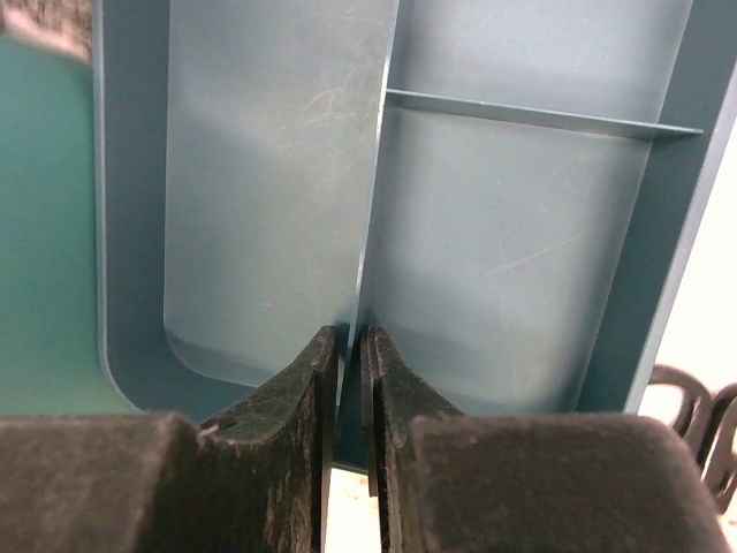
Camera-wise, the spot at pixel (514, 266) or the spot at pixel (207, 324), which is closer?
the spot at pixel (514, 266)

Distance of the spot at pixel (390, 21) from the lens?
0.130 metres

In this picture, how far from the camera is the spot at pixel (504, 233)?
0.139 metres

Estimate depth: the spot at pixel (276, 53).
0.138 metres

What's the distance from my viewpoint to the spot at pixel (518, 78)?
0.127 metres

